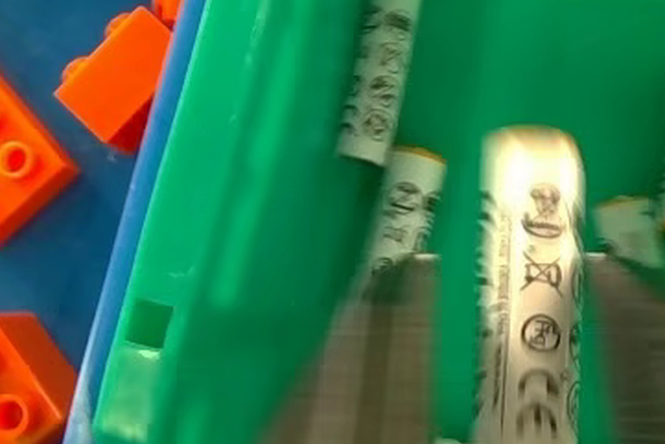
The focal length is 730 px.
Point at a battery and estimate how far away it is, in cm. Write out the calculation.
Position in the image: (531, 299)
Endpoints: (481, 306), (579, 309)
Apparent span = sqrt((579 - 481)^2 + (309 - 306)^2) = 98 px
Real span ≈ 1.3 cm
Depth = focal length * real span / apparent span = 730 * 1.3 / 98 = 9.7 cm
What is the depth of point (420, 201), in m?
0.189
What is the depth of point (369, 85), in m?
0.191
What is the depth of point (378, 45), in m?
0.192
